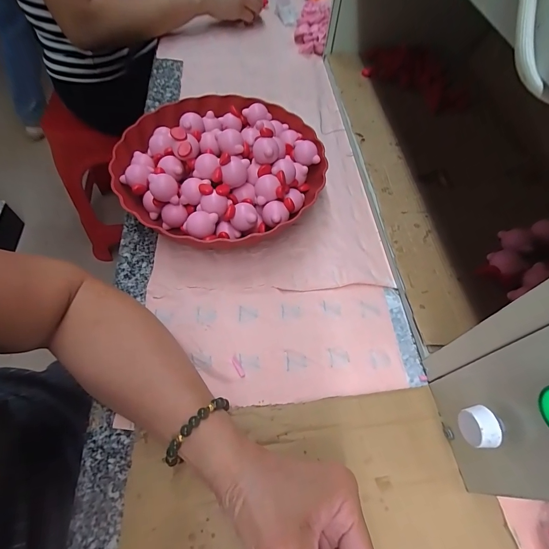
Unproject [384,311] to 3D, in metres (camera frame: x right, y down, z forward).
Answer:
(0.117, 0.039, 0.344)

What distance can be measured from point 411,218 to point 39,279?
1.268ft

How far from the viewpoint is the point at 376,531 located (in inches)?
9.57

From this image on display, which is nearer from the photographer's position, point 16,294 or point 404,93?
point 16,294

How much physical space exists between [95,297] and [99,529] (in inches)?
6.87

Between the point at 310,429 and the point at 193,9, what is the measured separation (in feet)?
2.465

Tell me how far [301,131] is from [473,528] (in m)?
0.432

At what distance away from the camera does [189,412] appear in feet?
0.761

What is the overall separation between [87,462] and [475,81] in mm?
701

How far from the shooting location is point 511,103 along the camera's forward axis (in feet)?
1.555

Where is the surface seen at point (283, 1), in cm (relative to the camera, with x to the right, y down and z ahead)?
(2.0, -65.0, 77.3)

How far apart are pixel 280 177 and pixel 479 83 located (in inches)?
15.85

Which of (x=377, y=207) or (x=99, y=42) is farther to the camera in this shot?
(x=99, y=42)

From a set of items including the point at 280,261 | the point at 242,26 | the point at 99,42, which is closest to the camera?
the point at 280,261

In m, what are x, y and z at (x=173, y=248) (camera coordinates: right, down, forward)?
(-0.117, -0.030, 0.374)

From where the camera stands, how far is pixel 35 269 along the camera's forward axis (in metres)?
0.255

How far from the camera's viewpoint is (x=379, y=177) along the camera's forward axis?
429 millimetres

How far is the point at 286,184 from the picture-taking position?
0.365 m

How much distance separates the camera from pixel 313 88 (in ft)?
1.801

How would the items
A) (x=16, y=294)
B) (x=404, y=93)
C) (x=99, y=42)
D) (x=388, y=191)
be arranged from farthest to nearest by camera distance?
(x=99, y=42), (x=404, y=93), (x=388, y=191), (x=16, y=294)

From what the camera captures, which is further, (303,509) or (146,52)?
(146,52)

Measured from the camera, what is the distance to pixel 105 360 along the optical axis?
0.802 ft

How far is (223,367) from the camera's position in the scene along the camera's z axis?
0.992 ft
